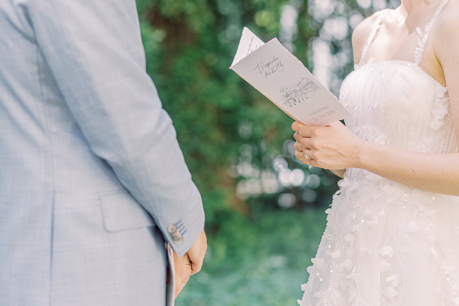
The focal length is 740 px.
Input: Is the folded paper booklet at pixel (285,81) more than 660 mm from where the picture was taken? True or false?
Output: true
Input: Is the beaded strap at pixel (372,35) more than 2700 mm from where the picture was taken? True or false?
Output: false
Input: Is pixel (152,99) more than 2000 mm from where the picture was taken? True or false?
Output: false
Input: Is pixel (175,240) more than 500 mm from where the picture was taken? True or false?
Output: true
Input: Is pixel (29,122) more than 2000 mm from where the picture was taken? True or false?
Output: false
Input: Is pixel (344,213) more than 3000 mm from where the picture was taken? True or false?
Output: false
